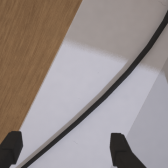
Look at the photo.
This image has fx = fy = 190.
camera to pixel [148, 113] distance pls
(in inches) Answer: Somewhere near 10.2in.
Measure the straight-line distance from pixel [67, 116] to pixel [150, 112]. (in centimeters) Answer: Best guess: 11.5cm.
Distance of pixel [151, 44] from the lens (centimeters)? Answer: The camera is 23.1cm from pixel [151, 44].
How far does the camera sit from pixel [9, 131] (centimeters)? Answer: Somewhere near 116.1cm.
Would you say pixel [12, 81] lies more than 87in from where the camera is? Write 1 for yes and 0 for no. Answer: 0
